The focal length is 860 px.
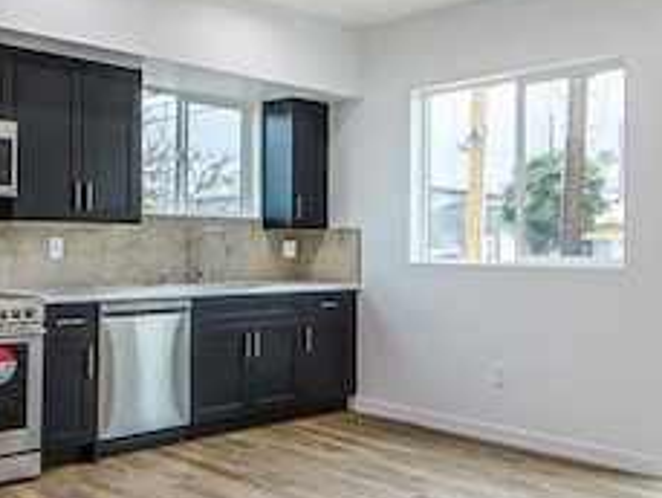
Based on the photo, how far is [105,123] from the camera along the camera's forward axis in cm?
496

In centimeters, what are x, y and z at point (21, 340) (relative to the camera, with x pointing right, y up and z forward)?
(-156, -45, 430)

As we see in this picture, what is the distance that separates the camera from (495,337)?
5325 mm

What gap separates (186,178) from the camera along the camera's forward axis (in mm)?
5913

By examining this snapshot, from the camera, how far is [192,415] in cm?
518

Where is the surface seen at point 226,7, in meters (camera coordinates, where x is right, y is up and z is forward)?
(-0.65, 1.50, 5.26)

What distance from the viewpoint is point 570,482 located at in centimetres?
447

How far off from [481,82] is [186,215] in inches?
84.0

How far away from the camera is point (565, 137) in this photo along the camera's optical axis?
5.18m

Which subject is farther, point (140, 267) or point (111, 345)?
point (140, 267)

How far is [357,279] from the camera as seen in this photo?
20.4ft

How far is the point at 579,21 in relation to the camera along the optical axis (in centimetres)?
491

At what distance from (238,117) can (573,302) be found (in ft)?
9.02

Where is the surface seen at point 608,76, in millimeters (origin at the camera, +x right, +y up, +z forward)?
(1572, 990, 4942)

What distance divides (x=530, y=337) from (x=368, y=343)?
4.42 feet

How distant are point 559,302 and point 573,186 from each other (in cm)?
69

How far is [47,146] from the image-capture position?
4.71 metres

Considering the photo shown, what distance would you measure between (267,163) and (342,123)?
0.63 meters

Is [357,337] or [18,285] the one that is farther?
[357,337]

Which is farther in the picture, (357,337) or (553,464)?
(357,337)

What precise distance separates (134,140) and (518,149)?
7.76 feet
